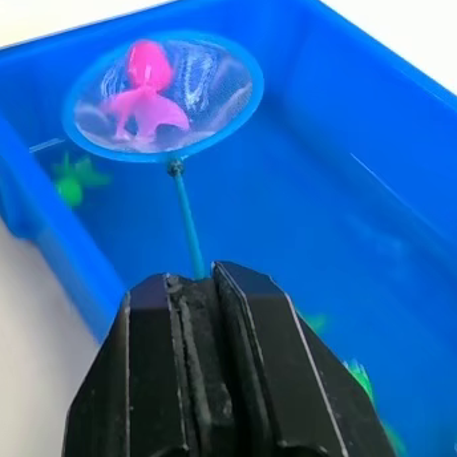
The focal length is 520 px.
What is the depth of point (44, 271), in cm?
25.2
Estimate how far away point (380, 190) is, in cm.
27.2
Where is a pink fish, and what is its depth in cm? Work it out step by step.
Pixel: (149, 71)
Edges: (105, 103), (170, 83)
Size in the image = √((170 - 105)² + (103 - 83)²) = 68 px
Actual size ≈ 2.5 cm
Distance = focal length × actual size / size in the image = 520 × 2.5 / 68 = 19.1 cm
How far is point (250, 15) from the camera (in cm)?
28.4
